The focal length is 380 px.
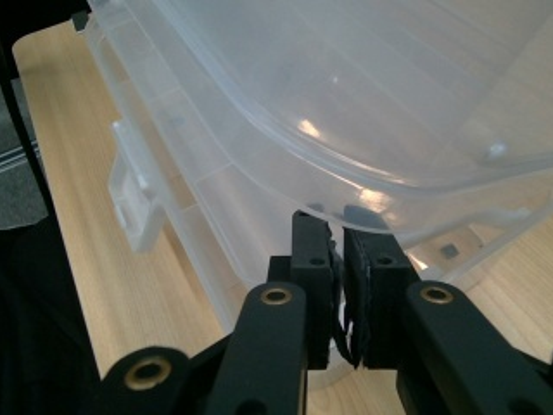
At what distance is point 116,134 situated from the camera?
23.5cm

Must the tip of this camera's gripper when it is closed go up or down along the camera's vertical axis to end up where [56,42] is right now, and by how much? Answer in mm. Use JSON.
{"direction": "up", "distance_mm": 219}

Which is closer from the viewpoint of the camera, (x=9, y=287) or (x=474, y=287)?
(x=474, y=287)

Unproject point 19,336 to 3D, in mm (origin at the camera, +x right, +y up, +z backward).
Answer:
(-204, -103, -313)

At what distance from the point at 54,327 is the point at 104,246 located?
0.331 ft

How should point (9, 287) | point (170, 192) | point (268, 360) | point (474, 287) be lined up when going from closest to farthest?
point (268, 360) → point (170, 192) → point (474, 287) → point (9, 287)

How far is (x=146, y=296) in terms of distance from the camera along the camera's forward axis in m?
0.283

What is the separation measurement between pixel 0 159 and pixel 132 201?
1.328 meters

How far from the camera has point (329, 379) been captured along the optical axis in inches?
9.14

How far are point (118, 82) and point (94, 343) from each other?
18.4 cm

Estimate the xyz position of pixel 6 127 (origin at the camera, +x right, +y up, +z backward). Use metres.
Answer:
(-0.962, 0.287, -1.406)

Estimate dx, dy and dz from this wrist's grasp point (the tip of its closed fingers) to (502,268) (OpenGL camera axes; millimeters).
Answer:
(144, -37, -145)

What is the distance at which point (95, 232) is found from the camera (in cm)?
32.2

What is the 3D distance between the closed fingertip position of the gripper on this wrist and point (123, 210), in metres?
0.192

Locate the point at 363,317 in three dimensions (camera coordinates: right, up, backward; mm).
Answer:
(19, -24, -81)

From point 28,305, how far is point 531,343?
39.4 cm

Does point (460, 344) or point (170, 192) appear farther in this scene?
point (170, 192)

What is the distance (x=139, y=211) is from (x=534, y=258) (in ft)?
0.909

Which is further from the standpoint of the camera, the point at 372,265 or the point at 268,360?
the point at 372,265

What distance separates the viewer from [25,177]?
1.265 m

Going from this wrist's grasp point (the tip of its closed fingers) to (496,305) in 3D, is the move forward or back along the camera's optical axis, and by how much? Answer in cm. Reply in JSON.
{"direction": "forward", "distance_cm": 13.1}

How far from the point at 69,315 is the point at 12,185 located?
110.4 cm

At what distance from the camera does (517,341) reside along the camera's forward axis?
0.229 metres

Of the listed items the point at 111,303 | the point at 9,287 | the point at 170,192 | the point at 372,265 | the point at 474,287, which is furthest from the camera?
the point at 9,287

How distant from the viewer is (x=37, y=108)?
0.429 meters

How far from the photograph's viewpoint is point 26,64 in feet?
1.577

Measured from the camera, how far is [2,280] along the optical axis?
34.6 centimetres
